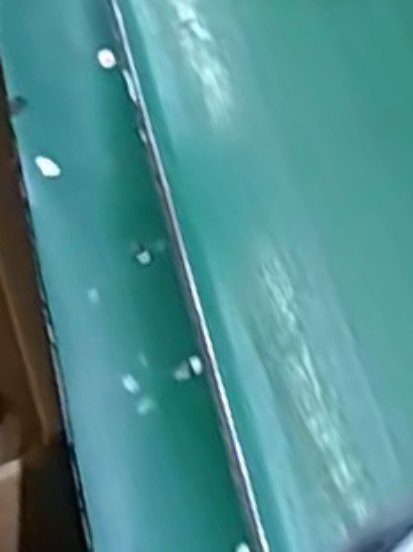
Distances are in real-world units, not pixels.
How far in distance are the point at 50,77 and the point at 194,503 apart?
0.20 metres

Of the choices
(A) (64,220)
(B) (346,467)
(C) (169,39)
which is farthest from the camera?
(C) (169,39)

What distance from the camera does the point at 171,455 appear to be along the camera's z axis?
356mm

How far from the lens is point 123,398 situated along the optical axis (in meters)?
0.37

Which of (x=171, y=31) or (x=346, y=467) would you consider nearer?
(x=346, y=467)

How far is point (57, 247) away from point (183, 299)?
53 mm

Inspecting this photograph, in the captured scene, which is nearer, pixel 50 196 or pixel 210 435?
pixel 210 435

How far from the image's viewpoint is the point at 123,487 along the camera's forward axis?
347 millimetres

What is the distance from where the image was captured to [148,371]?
374mm

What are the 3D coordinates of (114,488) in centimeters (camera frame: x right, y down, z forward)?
(-2.9, 6.9, 34.7)

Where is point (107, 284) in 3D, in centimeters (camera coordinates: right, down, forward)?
(-3.7, 0.3, 39.4)

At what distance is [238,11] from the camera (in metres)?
0.47

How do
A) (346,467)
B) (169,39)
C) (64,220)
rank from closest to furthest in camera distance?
(346,467) < (64,220) < (169,39)

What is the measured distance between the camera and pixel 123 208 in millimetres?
413

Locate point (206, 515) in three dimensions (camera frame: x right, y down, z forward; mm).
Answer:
(0, 77, 341)

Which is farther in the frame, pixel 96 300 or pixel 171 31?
pixel 171 31

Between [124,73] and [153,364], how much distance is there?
145 mm

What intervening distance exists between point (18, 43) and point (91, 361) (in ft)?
0.50

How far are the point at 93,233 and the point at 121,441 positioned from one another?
0.287 feet

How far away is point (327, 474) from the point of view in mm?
357

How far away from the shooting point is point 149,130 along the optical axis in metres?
0.45

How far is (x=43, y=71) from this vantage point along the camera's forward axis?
0.44 m

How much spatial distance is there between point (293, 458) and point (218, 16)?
0.698 ft
